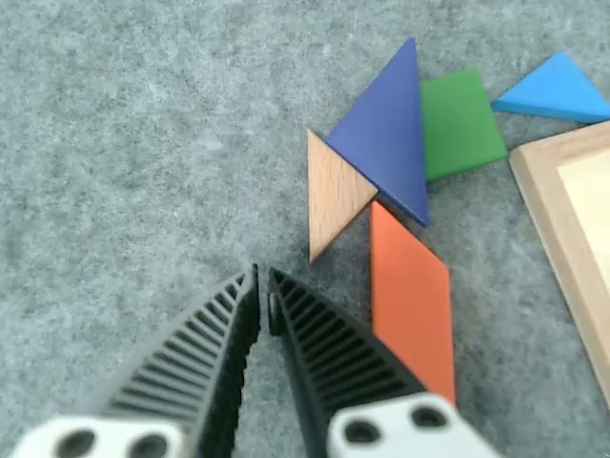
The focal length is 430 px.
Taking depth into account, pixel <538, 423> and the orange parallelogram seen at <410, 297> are 61 mm apart.
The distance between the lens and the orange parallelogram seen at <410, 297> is 127 mm.
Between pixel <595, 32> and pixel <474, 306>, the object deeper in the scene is pixel <595, 32>.
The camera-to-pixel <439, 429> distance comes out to 70 mm.
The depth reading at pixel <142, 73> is 153 mm.
